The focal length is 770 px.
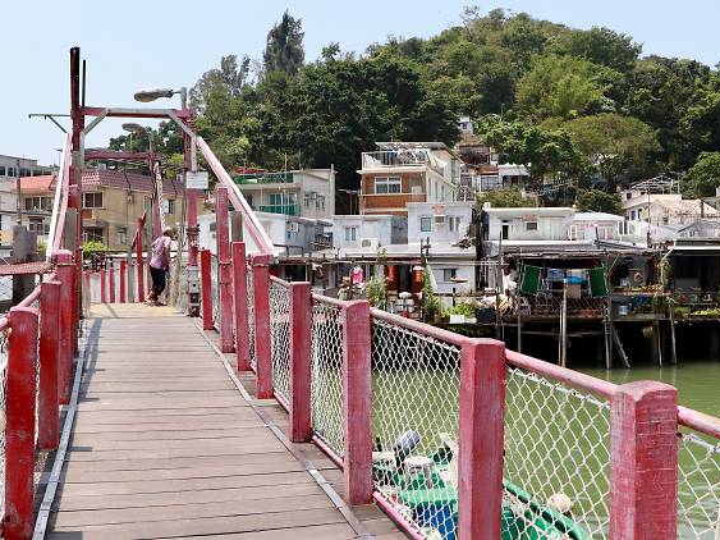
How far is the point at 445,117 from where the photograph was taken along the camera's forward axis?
5529 cm

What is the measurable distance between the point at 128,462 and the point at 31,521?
107 cm

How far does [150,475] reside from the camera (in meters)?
4.41

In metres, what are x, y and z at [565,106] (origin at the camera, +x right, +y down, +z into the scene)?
(17.90, -14.19, 67.37)

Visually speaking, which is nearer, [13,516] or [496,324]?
[13,516]

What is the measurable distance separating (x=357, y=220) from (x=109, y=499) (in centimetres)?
3412

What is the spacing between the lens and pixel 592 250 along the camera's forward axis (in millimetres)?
29350

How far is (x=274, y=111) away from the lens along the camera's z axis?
53115 millimetres

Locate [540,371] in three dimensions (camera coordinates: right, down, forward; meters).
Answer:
(0.64, 0.36, 2.77)

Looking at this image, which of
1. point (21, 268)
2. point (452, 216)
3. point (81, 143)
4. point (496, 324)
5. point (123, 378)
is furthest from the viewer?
point (452, 216)

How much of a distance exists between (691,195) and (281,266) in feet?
126

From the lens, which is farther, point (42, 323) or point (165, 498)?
point (42, 323)

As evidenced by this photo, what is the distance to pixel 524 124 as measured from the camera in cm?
6322

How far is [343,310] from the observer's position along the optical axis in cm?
418

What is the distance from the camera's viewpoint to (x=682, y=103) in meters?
62.6

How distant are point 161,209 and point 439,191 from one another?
102 feet

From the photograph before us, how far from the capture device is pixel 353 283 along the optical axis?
25850 millimetres

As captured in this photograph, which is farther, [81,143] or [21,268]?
[81,143]

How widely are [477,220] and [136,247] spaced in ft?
66.0

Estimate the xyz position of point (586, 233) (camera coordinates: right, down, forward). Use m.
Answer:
(10.91, -1.76, 37.38)

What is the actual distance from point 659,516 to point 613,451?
20cm

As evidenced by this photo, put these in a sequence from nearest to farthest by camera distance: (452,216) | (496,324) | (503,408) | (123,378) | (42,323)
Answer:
(503,408)
(42,323)
(123,378)
(496,324)
(452,216)

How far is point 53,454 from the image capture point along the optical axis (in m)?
4.69
